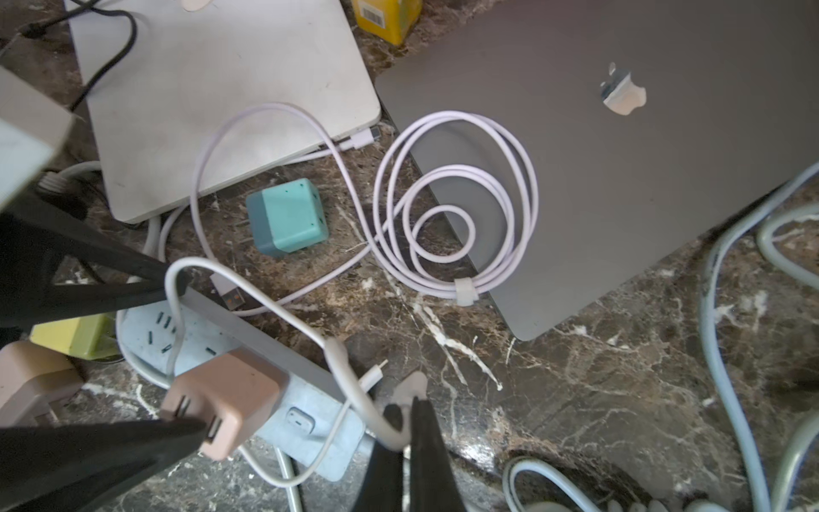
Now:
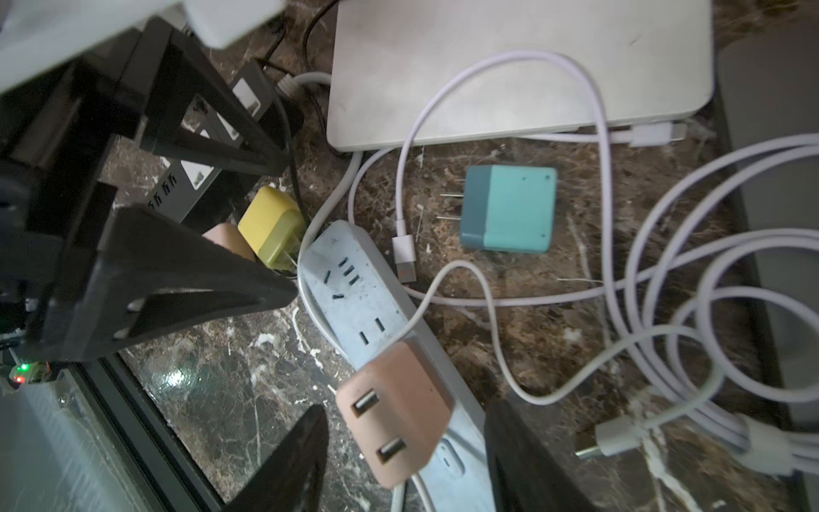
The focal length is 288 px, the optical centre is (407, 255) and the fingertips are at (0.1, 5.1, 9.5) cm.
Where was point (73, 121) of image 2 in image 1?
out of view
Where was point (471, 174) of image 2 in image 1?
[249, 201]
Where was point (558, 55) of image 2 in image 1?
[282, 103]
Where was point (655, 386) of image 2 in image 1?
[419, 290]
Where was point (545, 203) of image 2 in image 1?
[306, 202]
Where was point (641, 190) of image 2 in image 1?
[372, 173]
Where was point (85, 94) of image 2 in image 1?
out of view
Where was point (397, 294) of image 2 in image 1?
[220, 320]
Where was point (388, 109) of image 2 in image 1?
[165, 174]
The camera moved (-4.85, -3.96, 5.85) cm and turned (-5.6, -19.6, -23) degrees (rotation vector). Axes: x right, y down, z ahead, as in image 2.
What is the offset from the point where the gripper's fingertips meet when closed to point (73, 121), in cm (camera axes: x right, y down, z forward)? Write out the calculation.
Match in image 1: out of view, so can't triangulate
Depth: about 9.8 cm
Right of the camera: about -11.5 cm
Down from the camera: about -4.3 cm
Offset = (right, down, depth) - fingertips = (-11.5, -4.3, 9.8) - (0.1, 5.1, 9.5) = (-11.6, -9.4, 0.3) cm
Between the fingers? no
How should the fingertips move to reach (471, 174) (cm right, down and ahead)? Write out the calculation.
Match in image 1: (249, 201)
Lens distortion: small
Corrected for the turn = (249, 201) rotated by (5.6, 19.6, 23) degrees = (391, 144)
Parallax in x = 391 - 471 = -80 px
Pixels from centre = 391 - 407 = -16 px
Depth = (focal length * move right - pixels from centre * move ahead) / parallax = (288 * (-4.85) - (-16) * 5.85) / (-80) = (-1396.8 - (-93.6)) / (-80) = -1303.2 / (-80) = 16.3 cm
Right of the camera: about 3.7 cm
Down from the camera: about -4.3 cm
Offset = (right, down, depth) - fingertips = (3.7, -4.3, 16.3) - (0.1, 5.1, 9.5) = (3.6, -9.4, 6.8) cm
Between the fingers? no
